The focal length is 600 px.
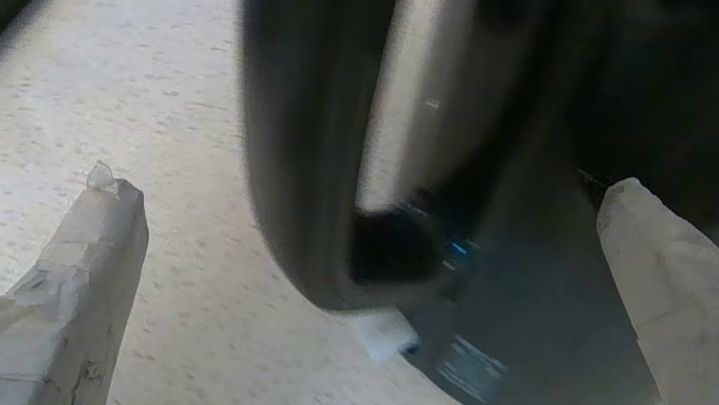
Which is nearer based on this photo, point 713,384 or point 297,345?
point 713,384

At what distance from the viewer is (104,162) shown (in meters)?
0.277

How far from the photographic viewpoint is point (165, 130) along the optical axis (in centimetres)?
29.0

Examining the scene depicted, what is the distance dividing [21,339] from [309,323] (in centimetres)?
15.9

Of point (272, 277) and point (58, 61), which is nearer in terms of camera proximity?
point (272, 277)

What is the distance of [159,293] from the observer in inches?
9.15

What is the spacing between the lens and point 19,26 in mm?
339

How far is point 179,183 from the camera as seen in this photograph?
269mm

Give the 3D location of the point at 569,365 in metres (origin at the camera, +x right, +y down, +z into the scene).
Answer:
(0.060, 0.047, 0.172)

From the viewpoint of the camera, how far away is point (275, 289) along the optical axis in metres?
0.236

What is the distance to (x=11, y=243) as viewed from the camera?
24.1cm

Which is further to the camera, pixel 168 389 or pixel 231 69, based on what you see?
pixel 231 69

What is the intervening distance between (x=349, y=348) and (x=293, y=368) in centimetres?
2.2

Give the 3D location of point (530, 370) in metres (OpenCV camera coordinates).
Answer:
(0.050, 0.050, 0.177)

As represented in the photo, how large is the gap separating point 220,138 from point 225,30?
0.285 ft

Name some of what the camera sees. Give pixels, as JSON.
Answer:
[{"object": "kettle", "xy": [454, 93]}]

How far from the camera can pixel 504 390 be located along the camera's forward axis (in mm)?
189

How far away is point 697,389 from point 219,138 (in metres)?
0.240
